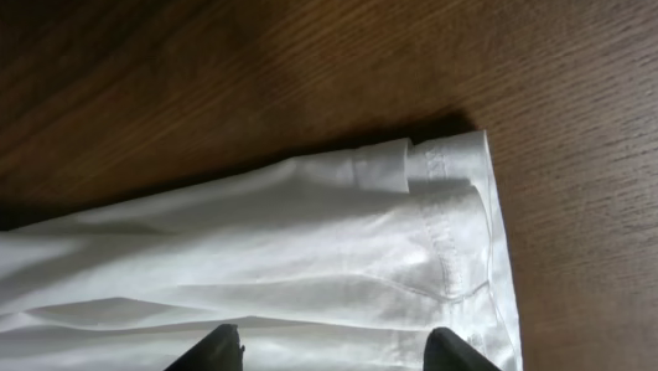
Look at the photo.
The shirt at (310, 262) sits seventeen centimetres from the camera.
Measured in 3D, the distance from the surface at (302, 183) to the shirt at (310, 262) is three centimetres.
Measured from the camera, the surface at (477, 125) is fourteen centimetres away.
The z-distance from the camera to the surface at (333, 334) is nineteen centimetres.
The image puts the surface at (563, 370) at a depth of nineteen centimetres.
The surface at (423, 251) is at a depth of fifteen centimetres.
